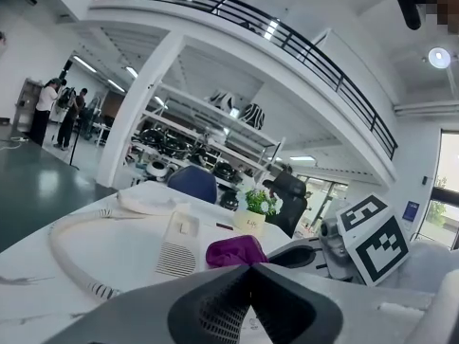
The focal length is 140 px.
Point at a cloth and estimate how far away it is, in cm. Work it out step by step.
Position in the image: (235, 252)
Edge pixels: (205, 254), (262, 248)
Apparent size = √((262 − 205)² + (254 − 248)²) = 57 px
Actual size ≈ 8.1 cm
Depth = focal length × actual size ÷ apparent size = 140 × 8.1 ÷ 57 = 19.9 cm
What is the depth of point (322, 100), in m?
1.911
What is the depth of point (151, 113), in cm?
154.8
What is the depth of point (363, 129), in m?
2.131
